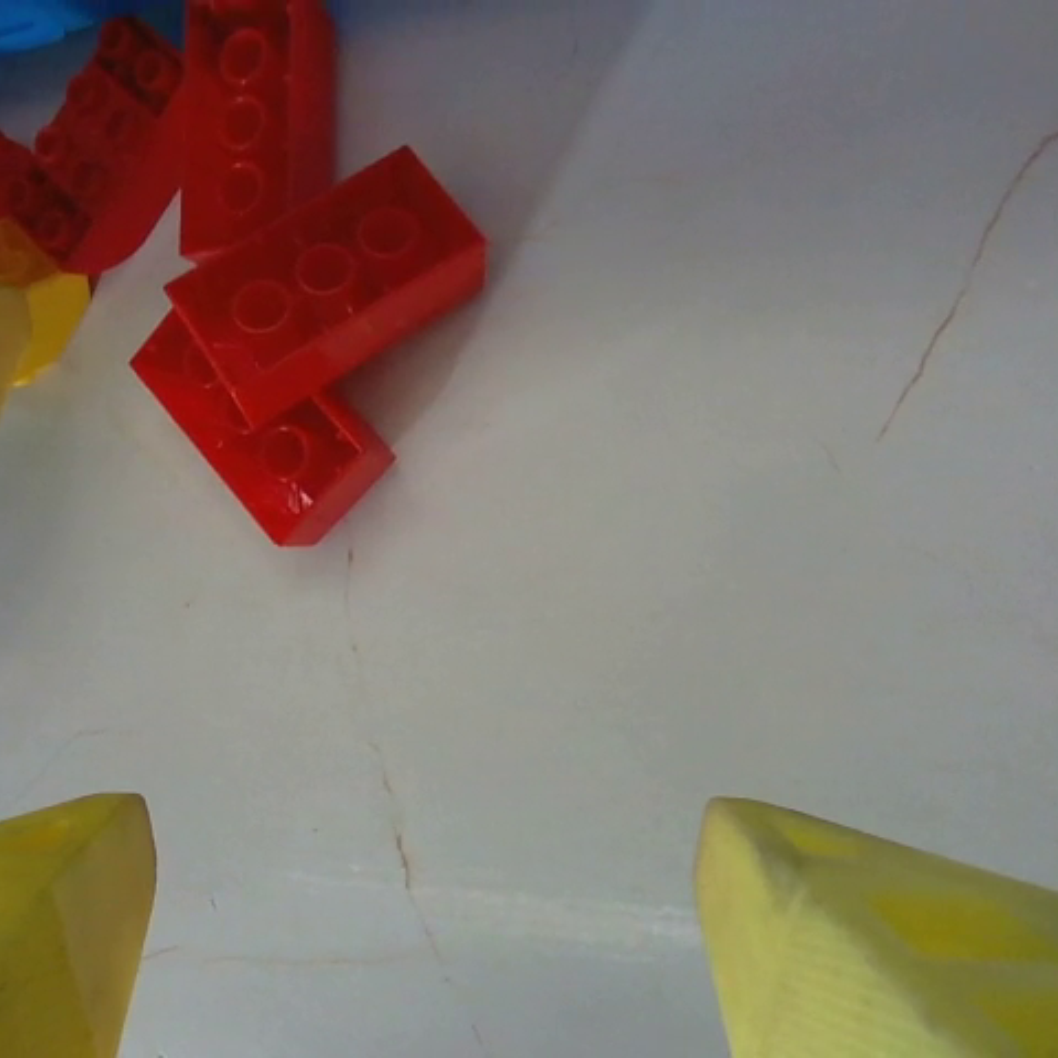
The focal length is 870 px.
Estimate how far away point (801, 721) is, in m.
0.18
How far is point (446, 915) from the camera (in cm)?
20.9
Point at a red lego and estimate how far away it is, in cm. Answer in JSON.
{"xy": [258, 56], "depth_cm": 20.5}
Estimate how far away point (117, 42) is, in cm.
22.4
